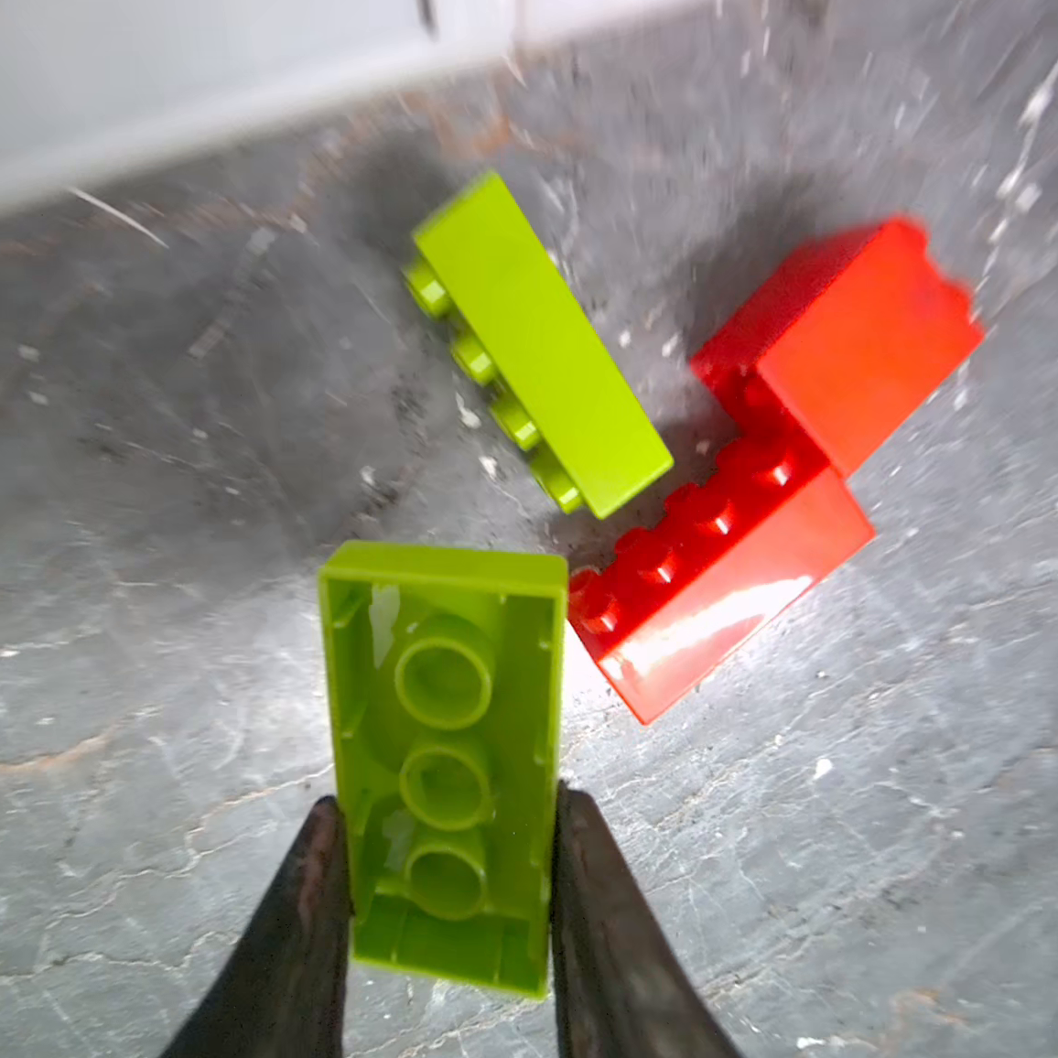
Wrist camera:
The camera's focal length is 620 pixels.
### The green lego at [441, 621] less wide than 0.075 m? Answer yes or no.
yes

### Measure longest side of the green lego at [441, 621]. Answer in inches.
roughly 2.5 in

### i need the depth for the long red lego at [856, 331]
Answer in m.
roughly 0.126 m

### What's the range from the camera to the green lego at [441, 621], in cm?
roughly 8.3 cm

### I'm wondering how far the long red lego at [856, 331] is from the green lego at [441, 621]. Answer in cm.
roughly 10.6 cm

